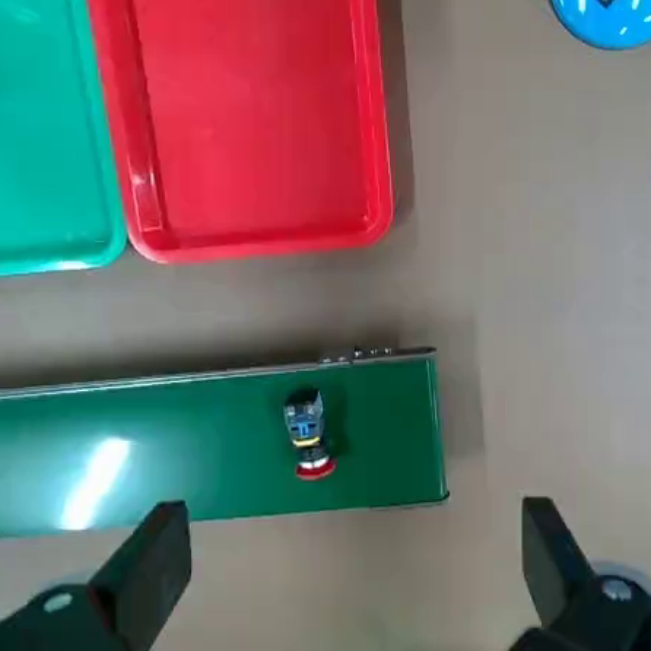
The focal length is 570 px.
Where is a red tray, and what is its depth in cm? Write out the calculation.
Location: (238, 56)
Edge pixels: (108, 108), (381, 85)
Size in the image = √((381 − 108)² + (108 − 85)²) = 274 px
Actual size ≈ 26.0 cm
Depth = focal length × actual size / size in the image = 570 × 26.0 / 274 = 54.1 cm
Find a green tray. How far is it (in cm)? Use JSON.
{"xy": [86, 454], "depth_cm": 55.9}
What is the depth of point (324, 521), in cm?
64.8
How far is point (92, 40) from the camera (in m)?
0.519
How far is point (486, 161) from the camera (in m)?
0.568
